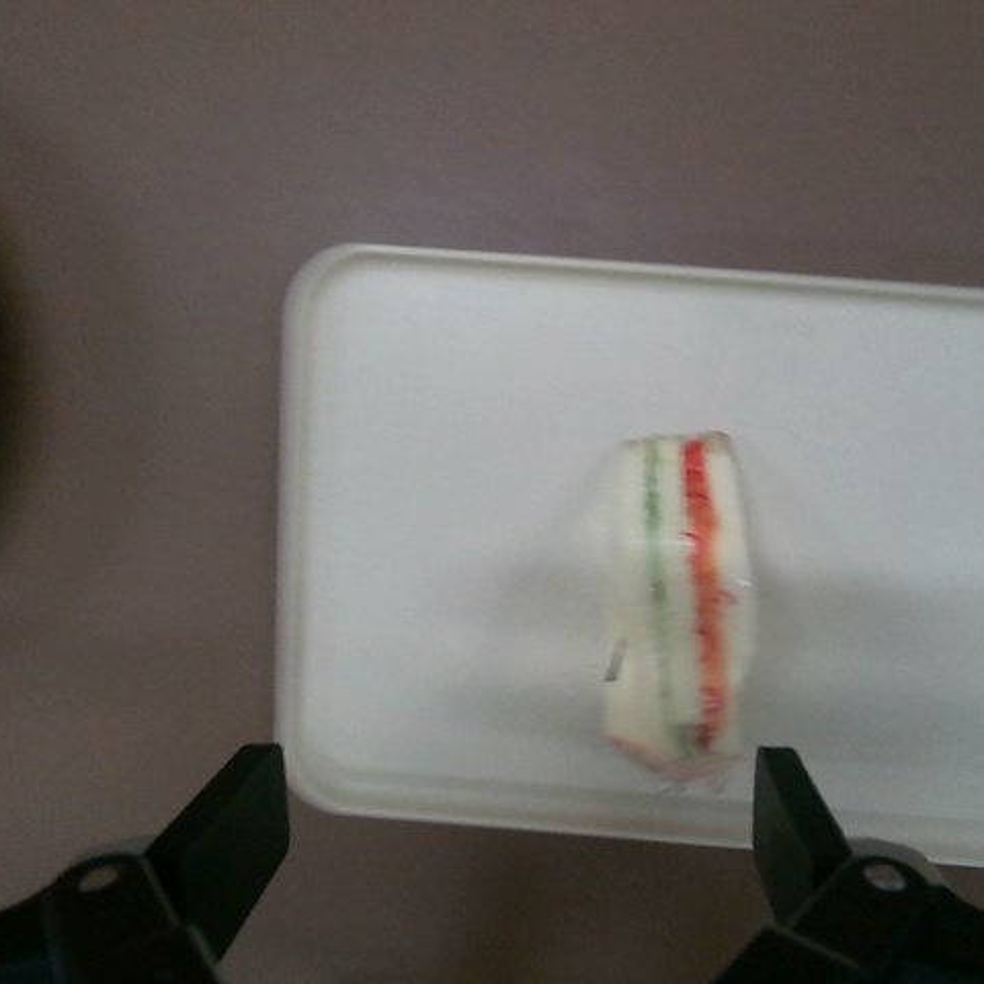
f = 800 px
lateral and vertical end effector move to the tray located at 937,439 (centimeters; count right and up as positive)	(17, 5)
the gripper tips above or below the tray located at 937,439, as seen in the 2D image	below
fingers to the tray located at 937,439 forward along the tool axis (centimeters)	21
